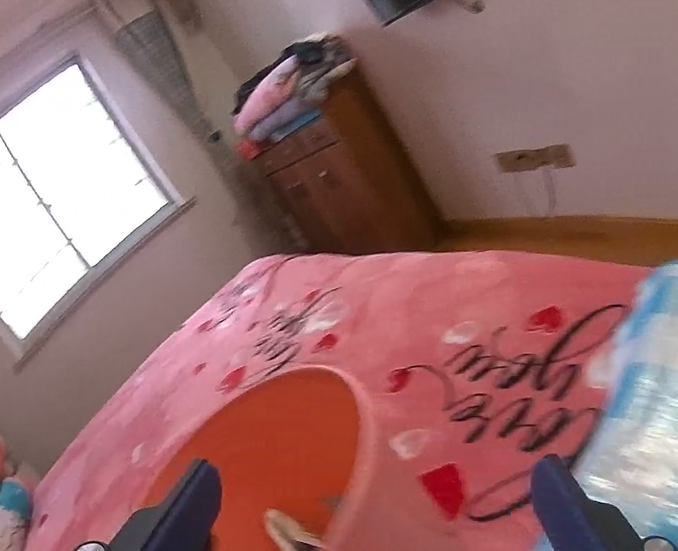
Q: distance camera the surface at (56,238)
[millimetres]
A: Looks like 2268 millimetres.
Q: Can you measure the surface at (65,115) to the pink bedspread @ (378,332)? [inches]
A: About 105.1 inches.
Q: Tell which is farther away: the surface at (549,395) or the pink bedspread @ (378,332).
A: The pink bedspread @ (378,332) is the more distant one.
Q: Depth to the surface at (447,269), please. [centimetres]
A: Roughly 76.5 centimetres.
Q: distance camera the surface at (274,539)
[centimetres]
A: Approximately 29.5 centimetres.
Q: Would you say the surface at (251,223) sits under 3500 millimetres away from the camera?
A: Yes
